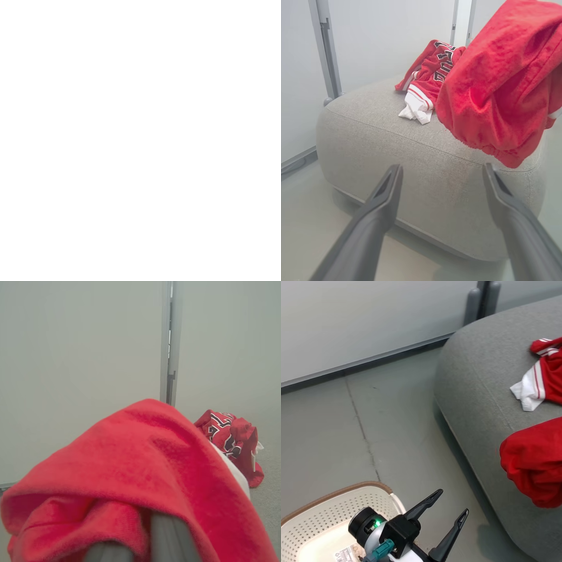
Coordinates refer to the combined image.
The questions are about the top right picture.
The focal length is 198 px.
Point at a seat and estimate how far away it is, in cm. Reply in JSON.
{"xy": [430, 170], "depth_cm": 34.8}
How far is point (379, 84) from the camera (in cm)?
53.3
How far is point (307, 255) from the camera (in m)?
0.457
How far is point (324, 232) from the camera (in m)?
0.512
